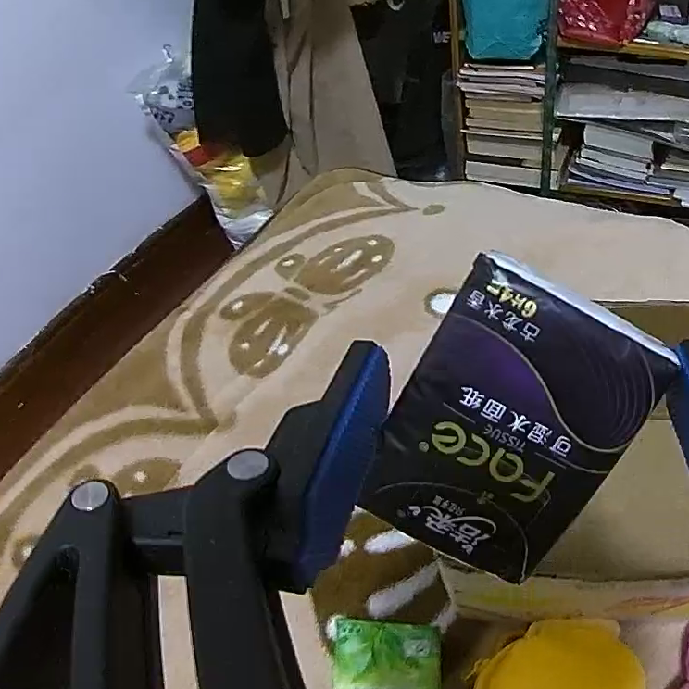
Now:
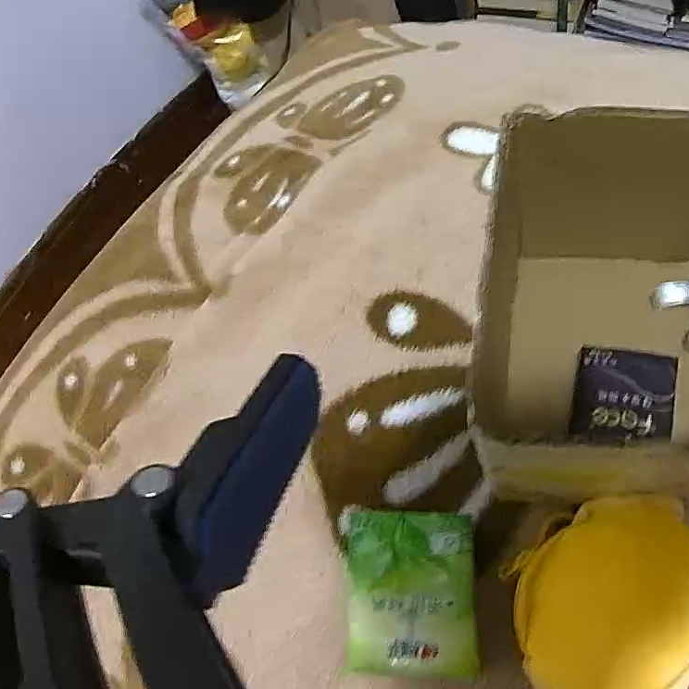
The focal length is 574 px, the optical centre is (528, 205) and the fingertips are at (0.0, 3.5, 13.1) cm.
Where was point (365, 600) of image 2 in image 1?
out of view
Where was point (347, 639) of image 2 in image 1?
out of view
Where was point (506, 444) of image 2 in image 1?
[466, 573]
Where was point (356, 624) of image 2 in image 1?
out of view
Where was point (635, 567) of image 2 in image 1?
[577, 673]
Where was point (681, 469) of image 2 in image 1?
[618, 595]
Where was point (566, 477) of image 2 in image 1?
[519, 601]
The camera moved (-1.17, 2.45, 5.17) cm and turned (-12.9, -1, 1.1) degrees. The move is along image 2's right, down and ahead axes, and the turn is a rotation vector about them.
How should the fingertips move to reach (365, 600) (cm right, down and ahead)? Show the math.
Same point in image 1: out of view, so can't triangulate
Estimated depth ≈ 18.1 cm
Right of the camera ≈ -6.4 cm
Down from the camera ≈ 15.7 cm
Offset = (right, down, depth) − fingertips = (-6.4, 15.7, 18.1) − (0.0, 3.5, 13.1) = (-6.4, 12.2, 5.0) cm
Would the fingertips close on that exact spot? no
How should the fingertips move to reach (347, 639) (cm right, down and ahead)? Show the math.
Same point in image 1: out of view, so can't triangulate
Estimated depth ≈ 17.1 cm
Right of the camera ≈ -7.2 cm
Down from the camera ≈ 17.3 cm
Offset = (right, down, depth) − fingertips = (-7.2, 17.3, 17.1) − (0.0, 3.5, 13.1) = (-7.2, 13.8, 4.0) cm
Would the fingertips close on that exact spot? no
